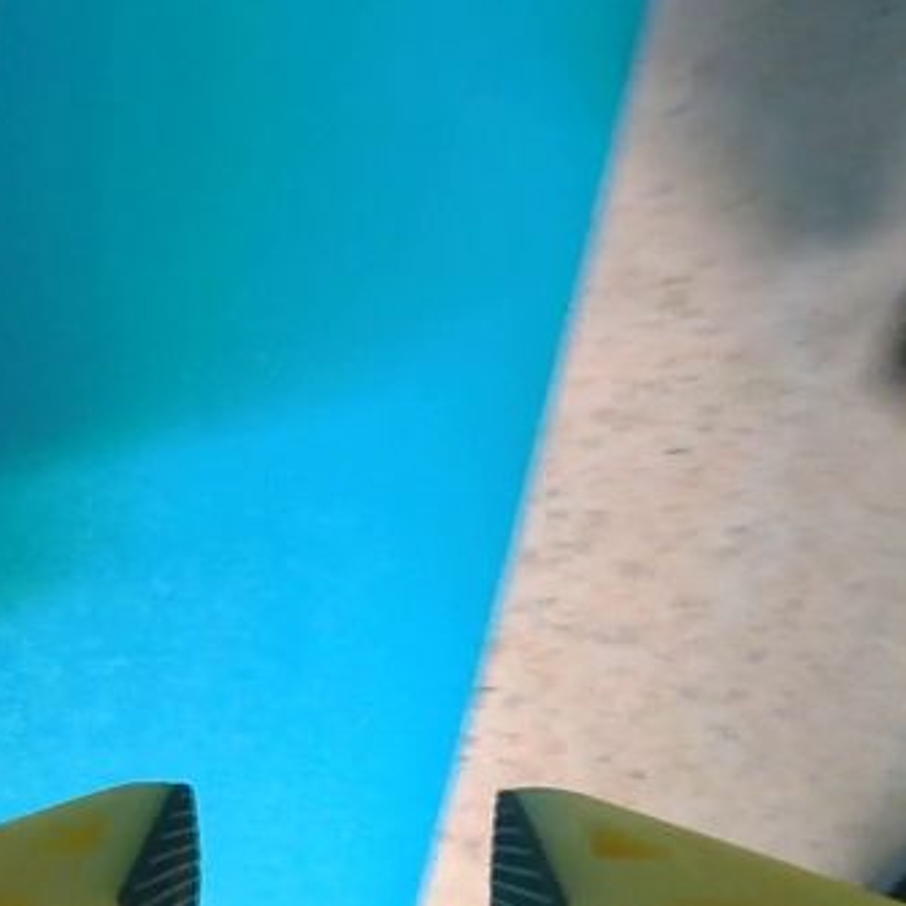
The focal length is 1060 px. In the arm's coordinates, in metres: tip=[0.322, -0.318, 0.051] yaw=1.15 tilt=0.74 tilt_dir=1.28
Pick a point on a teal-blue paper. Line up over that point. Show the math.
Teal-blue paper: pixel (290, 58)
Going straight down, the gripper lands at: (102, 638)
Gap right in the image ≈ 0.029 m
Gap up in the image ≈ 0.063 m
Image right, in the arm's axes = (cos(yaw), sin(yaw)) = (cos(1.15), sin(1.15)) = (0.408, 0.913)
Image up, in the arm's axes = (-sin(yaw), cos(yaw)) = (-0.913, 0.408)
Move = gap right × image right + gap up × image up = 0.029 × (0.408, 0.913) + 0.063 × (-0.913, 0.408) = (-0.046, 0.052) m
Goal = tip + move = (0.322, -0.318) + (-0.046, 0.052) = (0.276, -0.266) m
Distance to move = √((-0.046)² + 0.052²) = 0.069 m
Lined up before the move (within 0.02 m)? 0.069 ≥ 0.02, so no
